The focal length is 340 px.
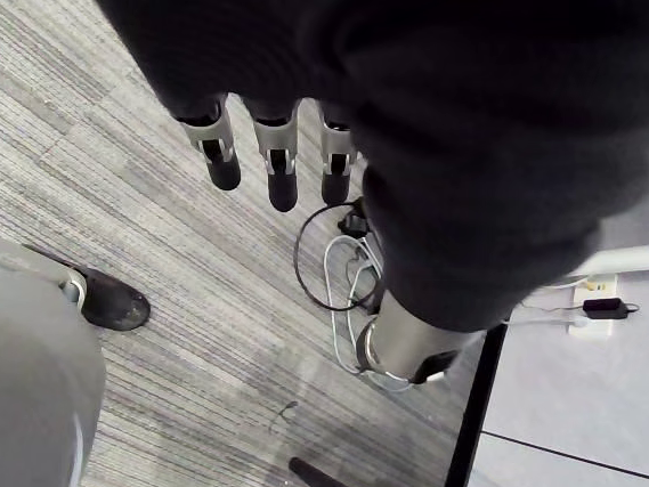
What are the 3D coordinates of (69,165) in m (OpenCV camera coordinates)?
(-0.365, -0.111, 0.496)

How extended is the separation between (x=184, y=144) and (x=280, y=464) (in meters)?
0.57

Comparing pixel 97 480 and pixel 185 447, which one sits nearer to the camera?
pixel 97 480

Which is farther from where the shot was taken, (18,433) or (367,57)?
(18,433)

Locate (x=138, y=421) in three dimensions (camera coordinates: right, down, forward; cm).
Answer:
(-26.2, 25.1, 47.8)

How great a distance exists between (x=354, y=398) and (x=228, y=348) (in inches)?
10.92

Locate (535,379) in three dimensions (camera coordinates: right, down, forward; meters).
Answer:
(0.475, 0.305, 0.763)

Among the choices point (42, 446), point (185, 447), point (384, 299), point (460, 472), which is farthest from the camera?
point (460, 472)

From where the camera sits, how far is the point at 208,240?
581mm

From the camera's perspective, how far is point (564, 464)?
633 mm

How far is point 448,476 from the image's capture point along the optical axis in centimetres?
76.0

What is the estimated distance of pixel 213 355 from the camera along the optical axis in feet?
1.80

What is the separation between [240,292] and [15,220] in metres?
0.32

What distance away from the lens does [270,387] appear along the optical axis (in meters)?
0.59

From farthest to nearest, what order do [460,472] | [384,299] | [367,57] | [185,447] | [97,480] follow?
1. [460,472]
2. [185,447]
3. [97,480]
4. [384,299]
5. [367,57]

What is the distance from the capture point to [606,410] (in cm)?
63.9

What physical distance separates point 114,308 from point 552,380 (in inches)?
33.62

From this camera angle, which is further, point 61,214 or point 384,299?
point 61,214

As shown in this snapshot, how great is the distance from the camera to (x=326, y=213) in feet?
2.37

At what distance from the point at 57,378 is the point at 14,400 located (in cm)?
1.9

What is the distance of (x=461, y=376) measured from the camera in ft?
2.77

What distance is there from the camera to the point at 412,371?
3.16 inches

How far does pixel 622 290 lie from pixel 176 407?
0.92 m
